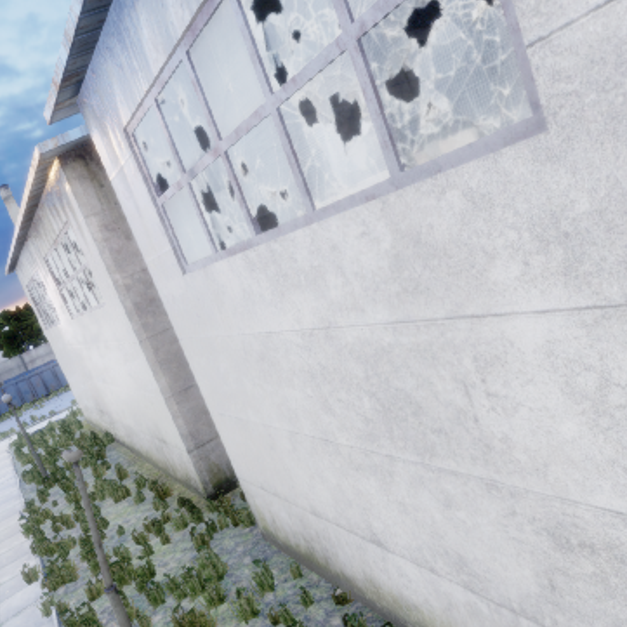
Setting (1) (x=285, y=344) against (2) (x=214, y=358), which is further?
(2) (x=214, y=358)

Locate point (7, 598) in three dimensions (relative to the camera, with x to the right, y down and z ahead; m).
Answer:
(-6.52, 6.08, 10.53)

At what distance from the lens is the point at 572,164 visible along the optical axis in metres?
3.07

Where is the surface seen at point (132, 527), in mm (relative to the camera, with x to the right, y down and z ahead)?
(-4200, 4961, 12013)

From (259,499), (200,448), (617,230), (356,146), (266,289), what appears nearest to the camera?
(617,230)

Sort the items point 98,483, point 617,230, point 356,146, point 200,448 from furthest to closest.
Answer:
point 98,483 → point 200,448 → point 356,146 → point 617,230

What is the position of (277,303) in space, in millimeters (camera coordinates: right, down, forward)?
(-425, -93, 5962)

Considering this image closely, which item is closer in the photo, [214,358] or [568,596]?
[568,596]

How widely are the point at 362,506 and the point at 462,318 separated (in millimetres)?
3103

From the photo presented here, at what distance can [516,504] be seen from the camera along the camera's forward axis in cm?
429

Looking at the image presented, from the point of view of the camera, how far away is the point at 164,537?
35.0ft

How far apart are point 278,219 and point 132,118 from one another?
3.46 m

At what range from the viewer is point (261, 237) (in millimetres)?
5814

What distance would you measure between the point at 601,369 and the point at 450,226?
121 cm

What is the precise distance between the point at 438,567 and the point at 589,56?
4476mm

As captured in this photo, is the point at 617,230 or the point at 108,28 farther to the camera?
the point at 108,28

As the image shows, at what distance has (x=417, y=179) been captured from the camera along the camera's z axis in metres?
3.95

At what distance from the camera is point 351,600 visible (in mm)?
7400

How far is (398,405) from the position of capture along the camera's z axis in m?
4.97

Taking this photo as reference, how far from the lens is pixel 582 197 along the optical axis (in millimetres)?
3093

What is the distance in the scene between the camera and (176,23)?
17.7ft

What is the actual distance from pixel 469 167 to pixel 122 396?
1377 centimetres

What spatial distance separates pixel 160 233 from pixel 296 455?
12.0ft
